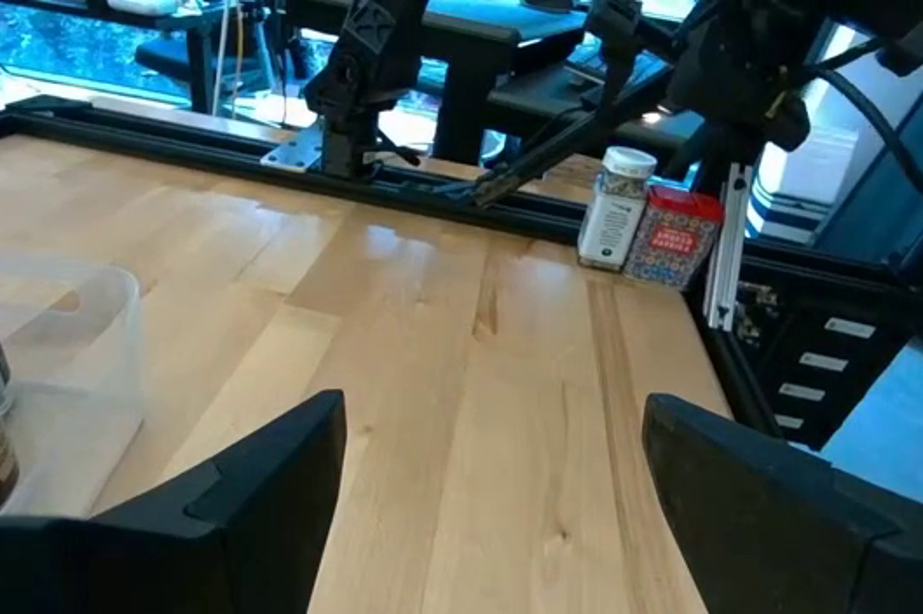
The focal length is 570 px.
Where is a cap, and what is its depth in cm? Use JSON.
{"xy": [627, 163], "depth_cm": 48.6}
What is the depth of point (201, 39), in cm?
202.2
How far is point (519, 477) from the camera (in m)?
0.317
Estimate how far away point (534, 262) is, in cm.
53.4
